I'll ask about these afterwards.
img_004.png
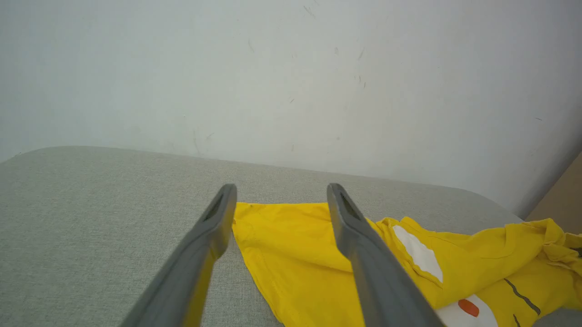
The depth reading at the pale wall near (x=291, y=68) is 21 in.
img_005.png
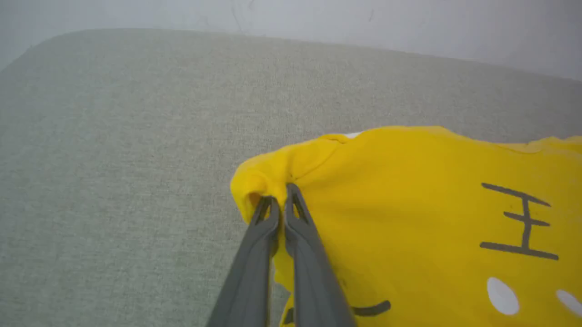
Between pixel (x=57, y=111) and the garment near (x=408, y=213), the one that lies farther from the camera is pixel (x=57, y=111).
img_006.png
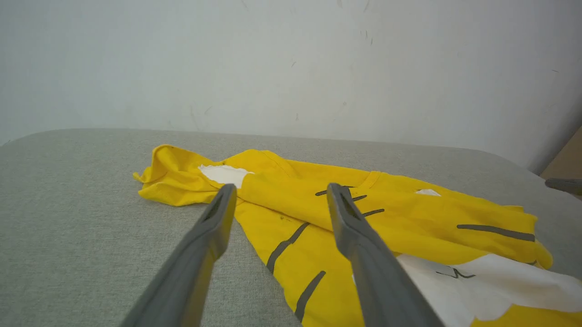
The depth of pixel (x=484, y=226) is 9 in.
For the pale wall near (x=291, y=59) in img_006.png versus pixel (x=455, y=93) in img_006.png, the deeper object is pixel (x=455, y=93) in img_006.png.
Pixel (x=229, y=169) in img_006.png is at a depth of 10 in.
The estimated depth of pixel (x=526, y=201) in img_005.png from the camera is 6 in.
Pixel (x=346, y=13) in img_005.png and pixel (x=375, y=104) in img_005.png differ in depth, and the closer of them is pixel (x=375, y=104) in img_005.png.
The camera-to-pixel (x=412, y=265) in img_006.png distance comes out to 8 in.
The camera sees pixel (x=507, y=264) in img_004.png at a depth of 11 in.
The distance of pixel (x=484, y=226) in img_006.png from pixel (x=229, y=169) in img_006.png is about 11 in.
